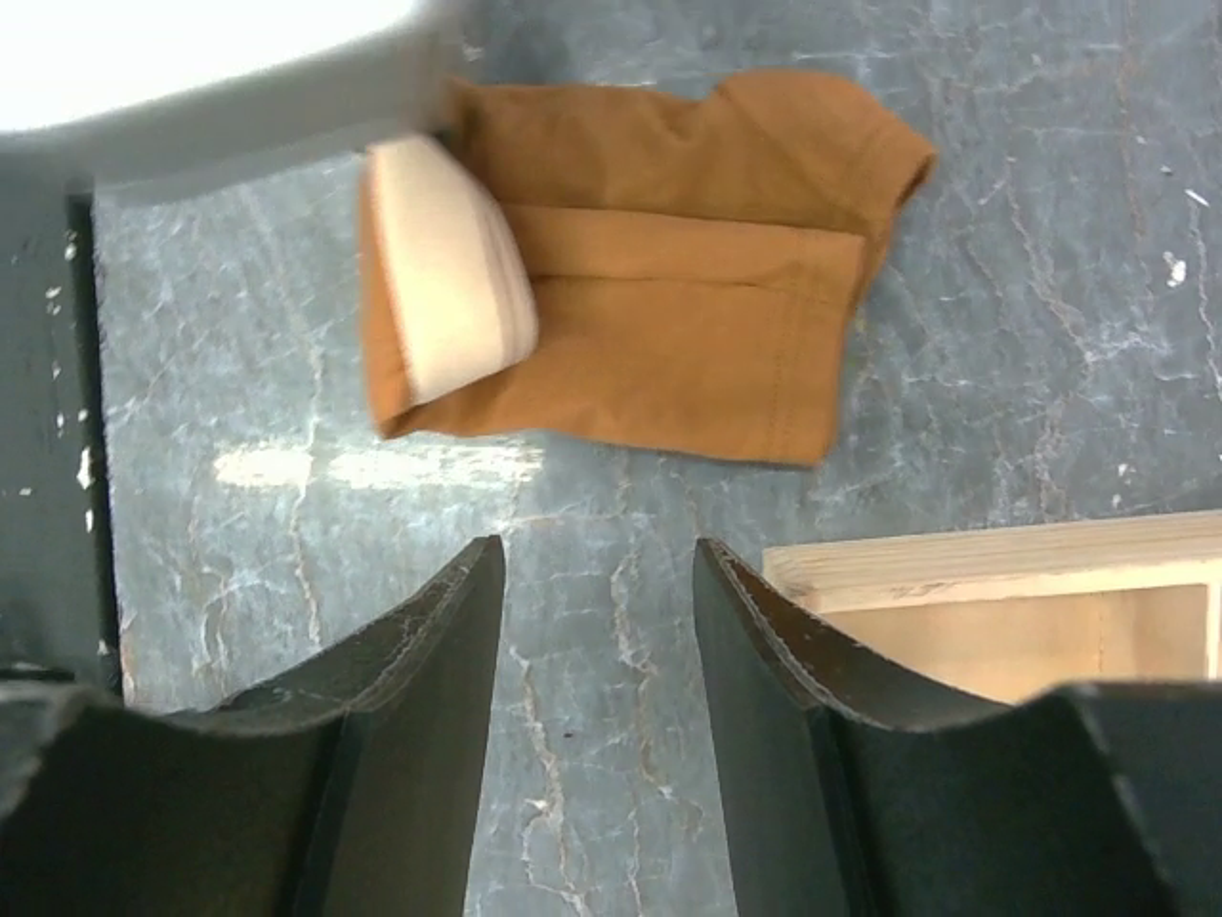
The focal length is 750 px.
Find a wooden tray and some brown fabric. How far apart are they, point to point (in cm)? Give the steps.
Wooden tray: at (1003, 612), depth ≈ 25.0 cm
Brown fabric: at (701, 239), depth ≈ 21.8 cm
Offset in the image plane ≈ 15.7 cm
Depth offset = 25.0 - 21.8 = 3.2 cm
Distance = √(offset in the image plane² + depth offset²) = √(15.7² + 3.2²) = 16.0 cm
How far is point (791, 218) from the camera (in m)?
0.222
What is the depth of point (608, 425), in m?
0.229
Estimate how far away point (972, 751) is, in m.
0.043
